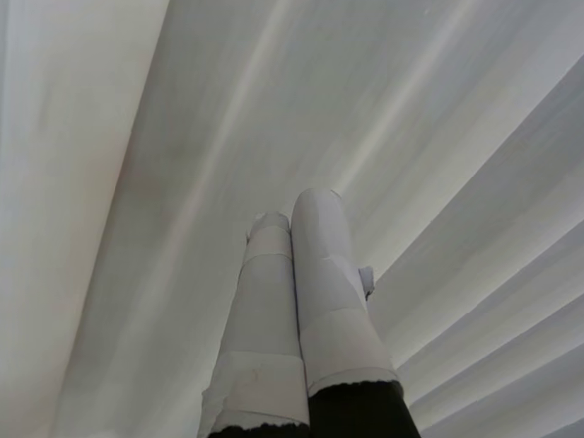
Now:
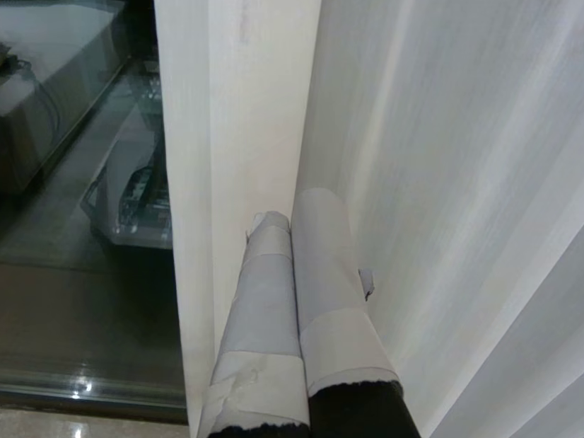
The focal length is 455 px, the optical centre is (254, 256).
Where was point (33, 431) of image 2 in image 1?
out of view
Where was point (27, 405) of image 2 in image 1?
out of view
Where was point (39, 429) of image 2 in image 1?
out of view
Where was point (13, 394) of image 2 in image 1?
out of view
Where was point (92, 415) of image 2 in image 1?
out of view
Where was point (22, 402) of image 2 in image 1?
out of view
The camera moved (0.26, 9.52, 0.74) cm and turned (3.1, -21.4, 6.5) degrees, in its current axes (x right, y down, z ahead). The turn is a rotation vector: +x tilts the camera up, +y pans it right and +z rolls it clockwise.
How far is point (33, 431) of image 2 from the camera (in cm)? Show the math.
In image 1: out of view, so can't triangulate
Estimated depth ≈ 114.8 cm
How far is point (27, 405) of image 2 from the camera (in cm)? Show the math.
In image 1: out of view, so can't triangulate
Estimated depth ≈ 118.6 cm
